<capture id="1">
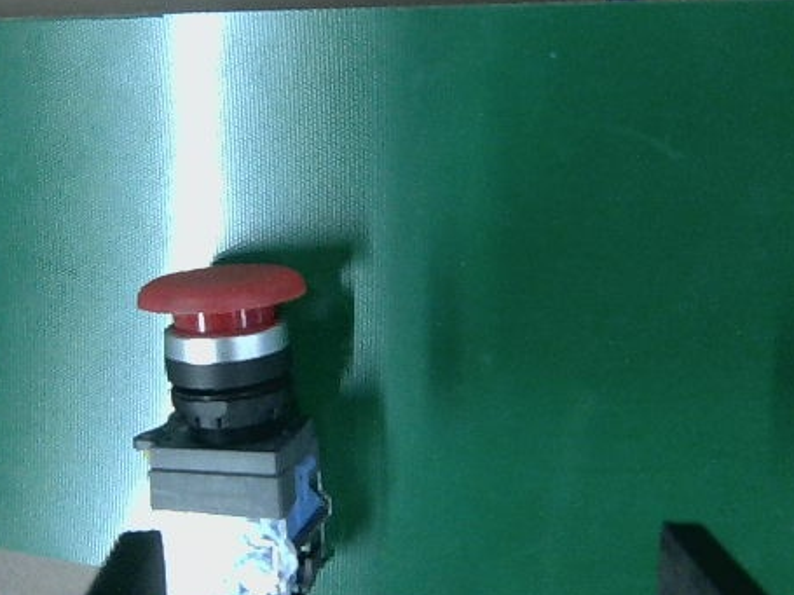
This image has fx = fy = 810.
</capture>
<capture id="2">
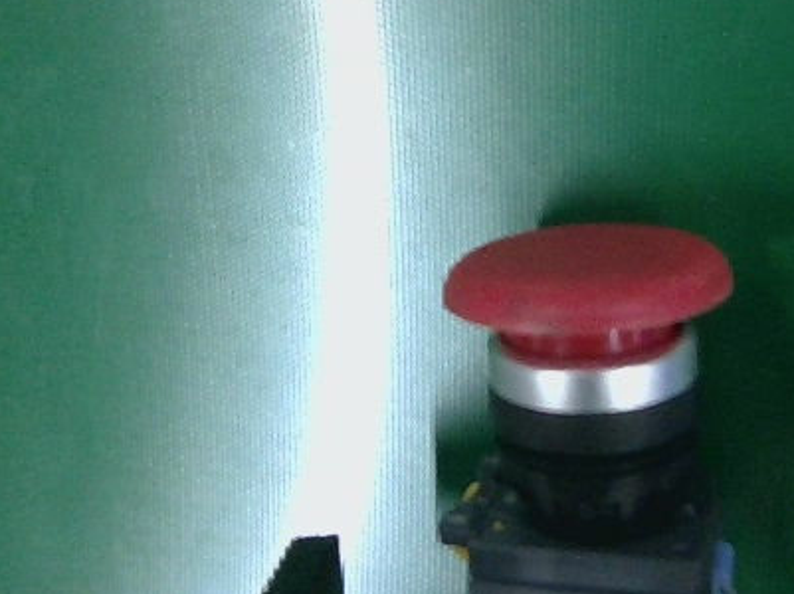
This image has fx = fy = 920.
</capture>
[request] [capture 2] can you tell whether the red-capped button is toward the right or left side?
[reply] right
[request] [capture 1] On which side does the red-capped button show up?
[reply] left
